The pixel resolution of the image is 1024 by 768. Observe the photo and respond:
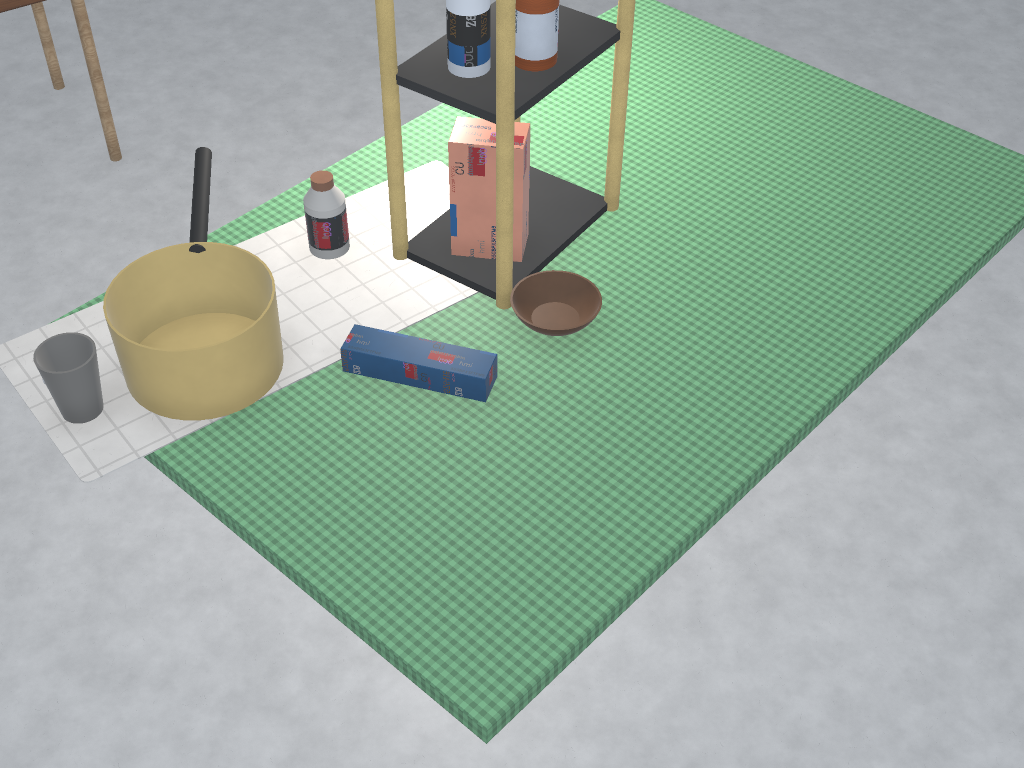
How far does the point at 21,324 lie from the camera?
2628 mm

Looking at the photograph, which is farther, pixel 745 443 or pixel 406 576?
pixel 745 443

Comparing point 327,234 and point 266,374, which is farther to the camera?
point 327,234

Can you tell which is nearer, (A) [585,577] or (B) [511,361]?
(A) [585,577]

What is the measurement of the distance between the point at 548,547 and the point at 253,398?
413 millimetres

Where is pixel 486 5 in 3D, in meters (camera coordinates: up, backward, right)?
(0.442, -1.504, -0.030)

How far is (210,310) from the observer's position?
5.463 ft

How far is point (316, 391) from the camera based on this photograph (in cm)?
157.4

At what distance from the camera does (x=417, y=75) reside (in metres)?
1.560

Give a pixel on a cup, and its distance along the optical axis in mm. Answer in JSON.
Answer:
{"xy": [73, 385], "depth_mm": 1477}

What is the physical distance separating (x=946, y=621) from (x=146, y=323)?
4.465ft

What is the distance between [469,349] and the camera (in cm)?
157.0

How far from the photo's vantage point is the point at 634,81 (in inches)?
82.46

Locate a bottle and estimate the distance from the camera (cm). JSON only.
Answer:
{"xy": [326, 217], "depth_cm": 170.6}

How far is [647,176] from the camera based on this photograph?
190.4cm

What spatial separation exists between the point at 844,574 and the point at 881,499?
0.194 m

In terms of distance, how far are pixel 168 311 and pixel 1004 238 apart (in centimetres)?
114.9

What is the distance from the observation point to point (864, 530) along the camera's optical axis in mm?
2259

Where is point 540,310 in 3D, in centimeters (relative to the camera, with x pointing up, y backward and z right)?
(9.6, -168.0, 3.7)
